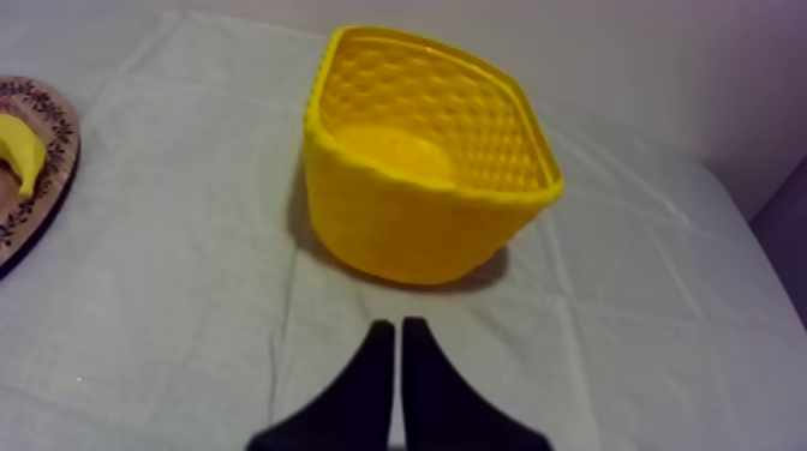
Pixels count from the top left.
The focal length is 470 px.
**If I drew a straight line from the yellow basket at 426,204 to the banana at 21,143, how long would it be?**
It comes to 32.2 centimetres.

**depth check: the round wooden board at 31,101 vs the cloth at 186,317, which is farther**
The round wooden board, I'd say.

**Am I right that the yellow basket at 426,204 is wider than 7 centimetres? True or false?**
True

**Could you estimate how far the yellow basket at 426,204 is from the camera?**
I'd say 27.0 centimetres.

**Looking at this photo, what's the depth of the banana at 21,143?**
It's roughly 26.6 centimetres from the lens.

